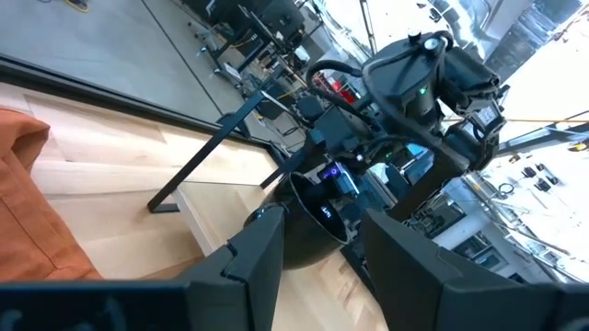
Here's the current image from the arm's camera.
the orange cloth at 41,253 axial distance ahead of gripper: 6.5cm.
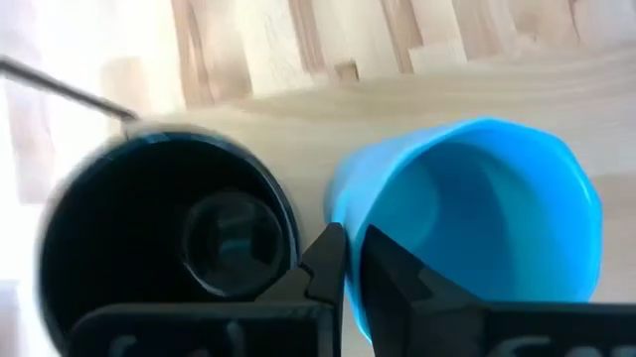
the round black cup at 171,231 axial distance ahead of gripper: 7.9cm.
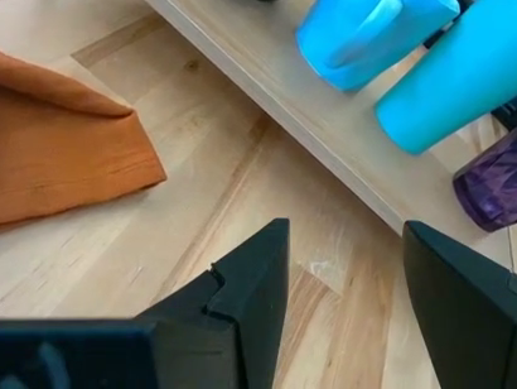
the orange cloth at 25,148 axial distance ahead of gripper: 7.1cm.
